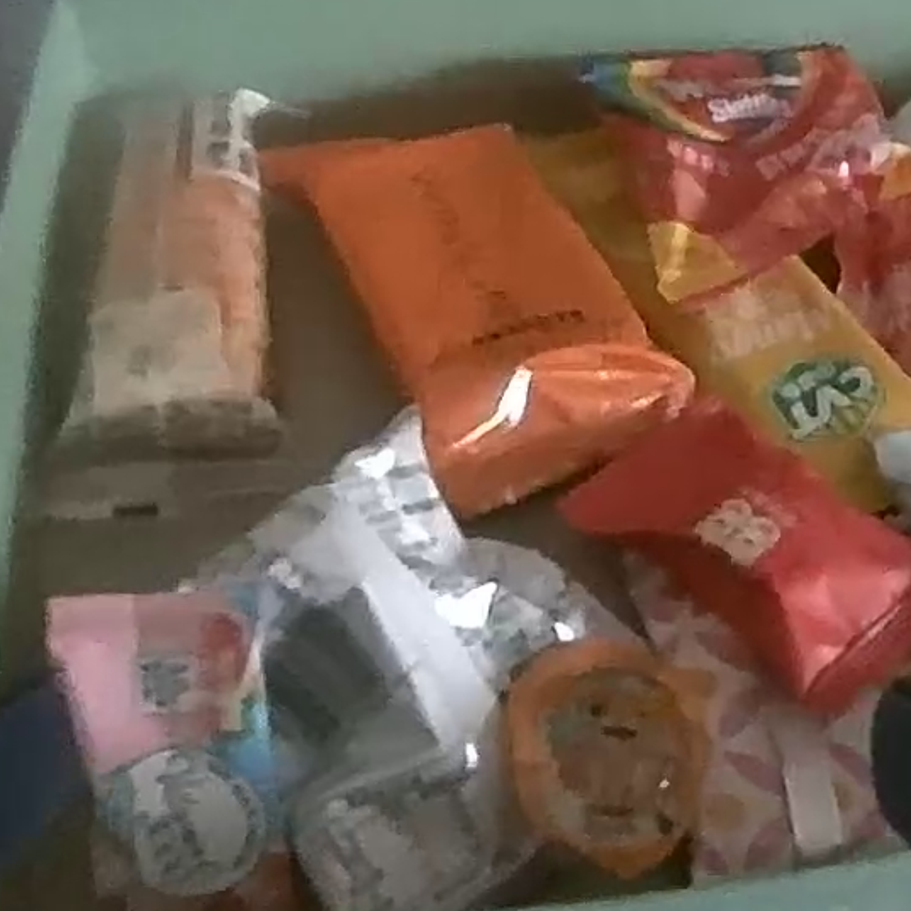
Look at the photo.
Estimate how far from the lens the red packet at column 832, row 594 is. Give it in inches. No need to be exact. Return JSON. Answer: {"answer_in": 9}
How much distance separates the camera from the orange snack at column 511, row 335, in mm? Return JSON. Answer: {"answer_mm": 280}
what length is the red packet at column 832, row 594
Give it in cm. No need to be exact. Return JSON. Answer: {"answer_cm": 7}
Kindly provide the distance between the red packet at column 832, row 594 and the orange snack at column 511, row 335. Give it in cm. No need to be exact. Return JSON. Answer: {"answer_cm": 9}
